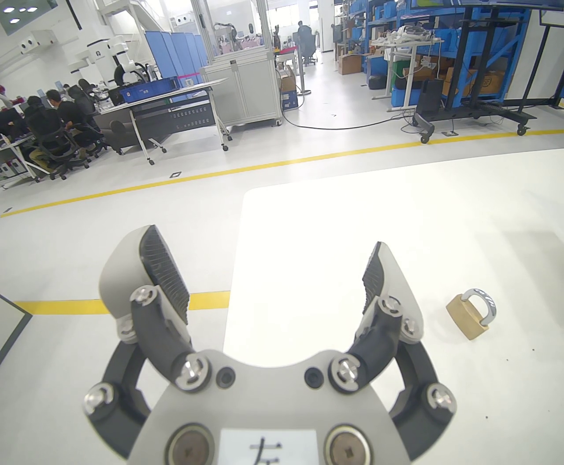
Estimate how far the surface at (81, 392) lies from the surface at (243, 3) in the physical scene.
3.9 metres

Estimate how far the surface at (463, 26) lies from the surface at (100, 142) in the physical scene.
5.7 metres

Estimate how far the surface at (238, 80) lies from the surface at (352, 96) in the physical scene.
2.0 metres

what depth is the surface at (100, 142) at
4.0 metres

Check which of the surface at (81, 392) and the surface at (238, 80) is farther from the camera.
the surface at (238, 80)

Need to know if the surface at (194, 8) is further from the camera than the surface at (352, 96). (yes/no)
no

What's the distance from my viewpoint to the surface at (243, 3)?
2.4 metres

